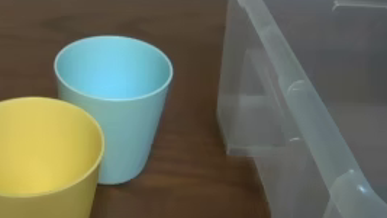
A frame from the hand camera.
The camera depth at the container at (325, 165) is 17.8 cm.
The image puts the spot at (6, 80) at a depth of 40.9 cm.
As far as I can tell, the spot at (367, 89) is 43.9 cm from the camera.
From the lens, the spot at (200, 137) is about 38.9 cm away.
In this photo, of the spot at (135, 4) and the spot at (35, 44), the more distant one is the spot at (135, 4).
Along the camera's viewing axis, the spot at (360, 114) is 44.0 cm out.
A string stretched from the spot at (360, 114) to the container at (325, 165) would measure 28.0 cm.
